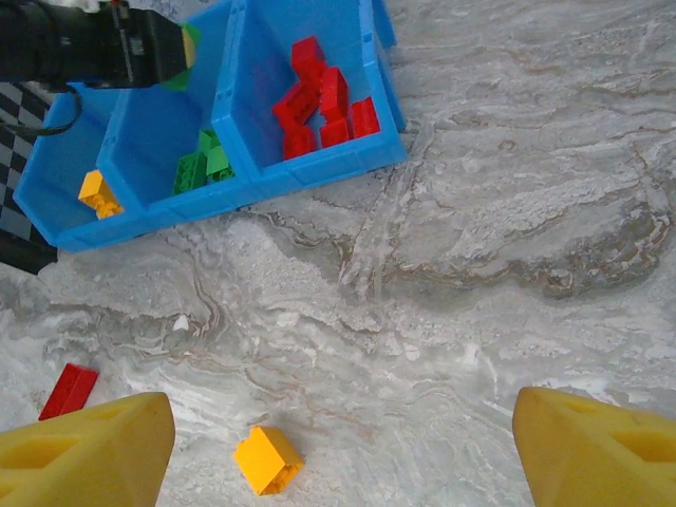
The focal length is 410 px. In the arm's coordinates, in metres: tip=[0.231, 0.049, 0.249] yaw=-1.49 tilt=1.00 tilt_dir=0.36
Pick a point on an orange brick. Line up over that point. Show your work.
Orange brick: at (266, 461)
Going straight down, the gripper lands at: (479, 455)
Offset right in the picture ≈ -0.151 m
Offset up in the picture ≈ 0.000 m
Picture right, in the arm's axes = (cos(yaw), sin(yaw)) = (cos(-1.49), sin(-1.49)) = (0.081, -0.997)
Picture up, in the arm's axes = (-sin(yaw), cos(yaw)) = (0.997, 0.081)
Move = offset right × picture right + offset up × picture up = -0.151 × (0.081, -0.997) + 0.000 × (0.997, 0.081) = (-0.012, 0.151) m
New position = tip + move = (0.231, 0.049) + (-0.012, 0.151) = (0.219, 0.200) m
Length of the move = √((-0.012)² + 0.151²) = 0.151 m
Lined up already (within 0.02 m)? 0.151 ≥ 0.02, so no
